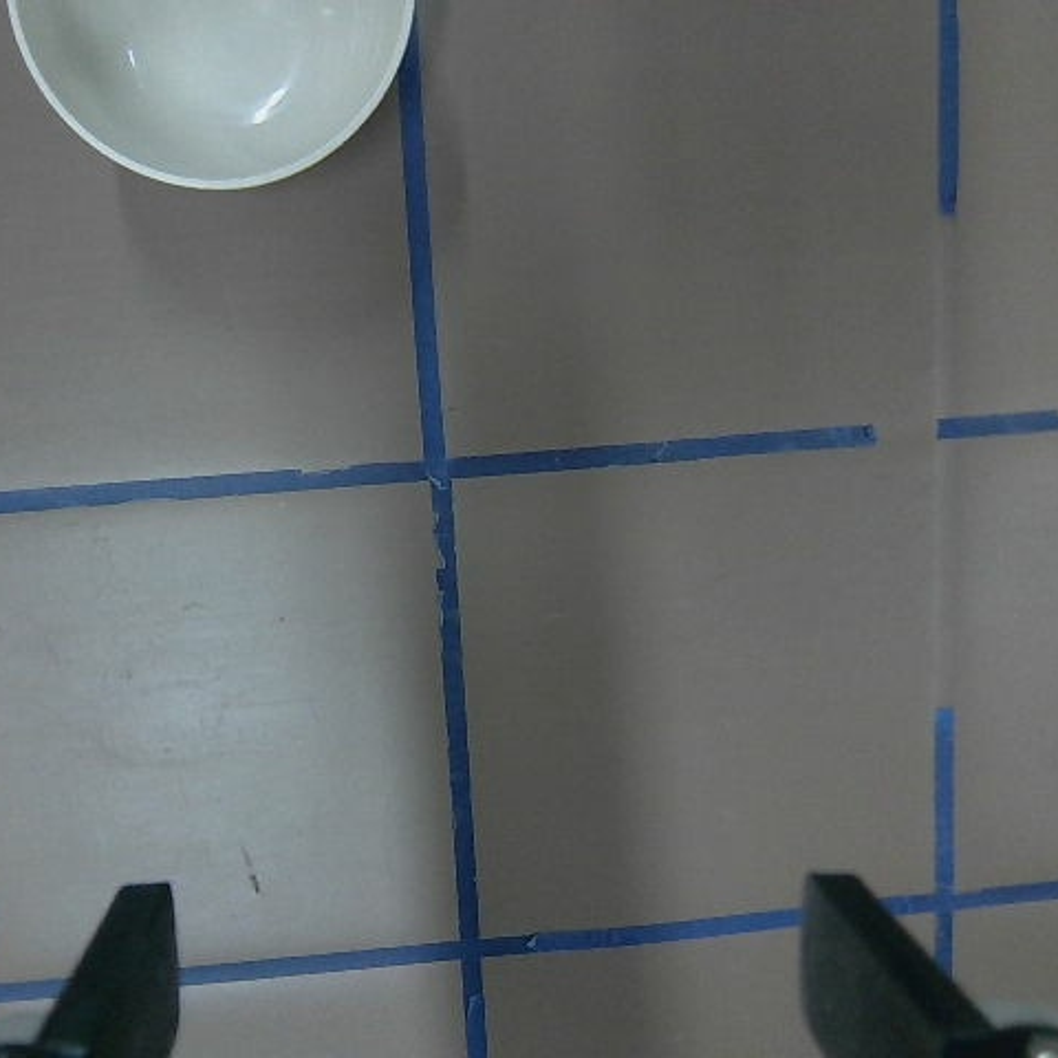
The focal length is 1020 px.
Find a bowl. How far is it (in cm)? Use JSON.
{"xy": [203, 93], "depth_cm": 44.6}
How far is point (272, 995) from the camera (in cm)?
50.8
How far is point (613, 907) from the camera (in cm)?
51.0
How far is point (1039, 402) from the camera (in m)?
0.484
